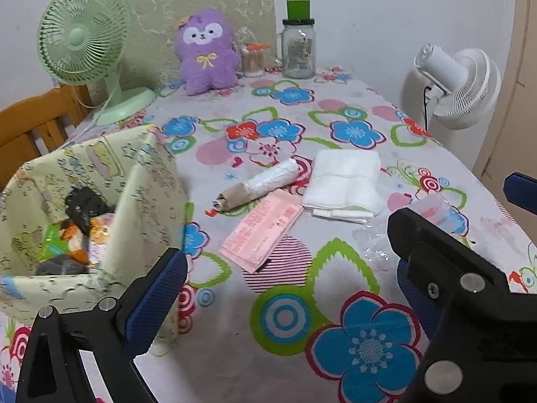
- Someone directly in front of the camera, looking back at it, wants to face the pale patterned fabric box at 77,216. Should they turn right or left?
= right
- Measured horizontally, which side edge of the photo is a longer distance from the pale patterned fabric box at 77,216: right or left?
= right
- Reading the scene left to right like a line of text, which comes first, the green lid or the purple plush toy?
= the purple plush toy
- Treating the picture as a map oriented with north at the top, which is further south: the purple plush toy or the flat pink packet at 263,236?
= the flat pink packet
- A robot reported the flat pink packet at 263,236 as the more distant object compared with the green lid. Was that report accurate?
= no
